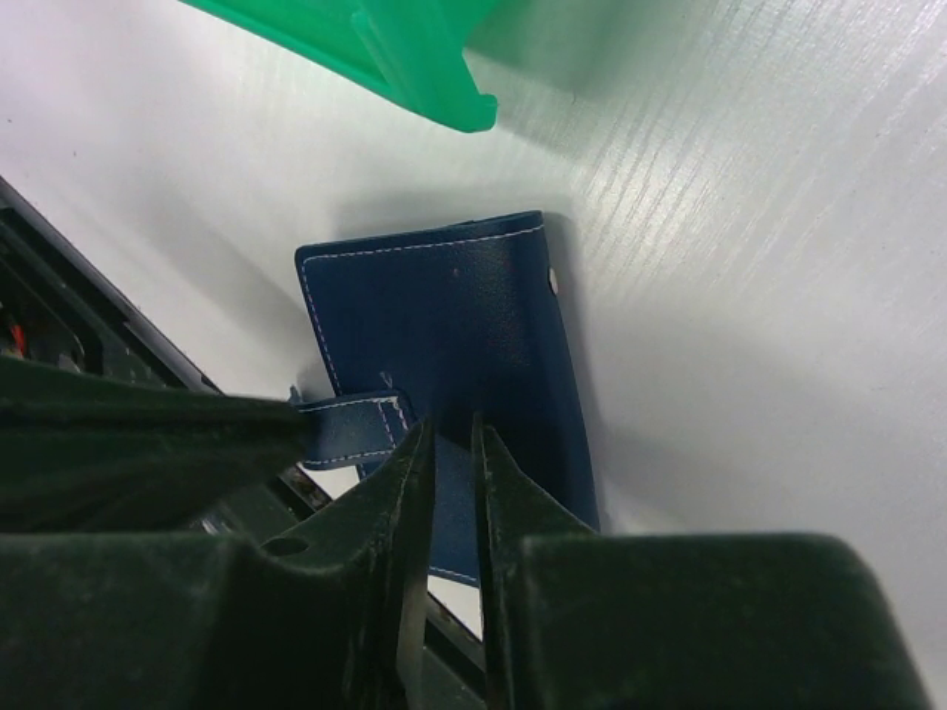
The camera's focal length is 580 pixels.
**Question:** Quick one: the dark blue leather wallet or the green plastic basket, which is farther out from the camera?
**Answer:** The dark blue leather wallet

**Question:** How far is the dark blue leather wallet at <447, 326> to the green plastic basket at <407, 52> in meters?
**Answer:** Roughly 0.066 meters

